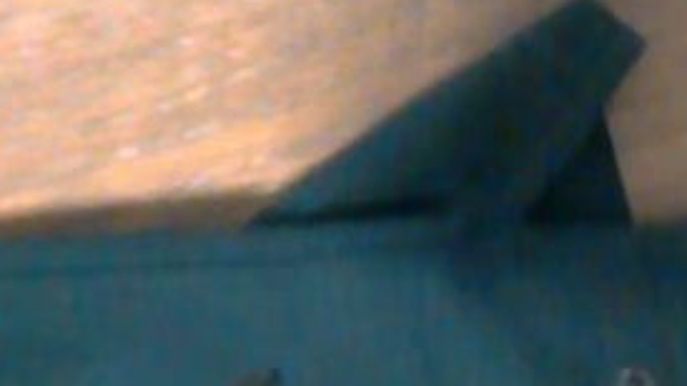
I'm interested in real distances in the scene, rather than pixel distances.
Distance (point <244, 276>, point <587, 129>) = 8 cm
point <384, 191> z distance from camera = 18 cm
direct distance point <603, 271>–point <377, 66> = 7 cm
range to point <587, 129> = 17 cm
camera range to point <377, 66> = 19 cm
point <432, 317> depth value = 18 cm
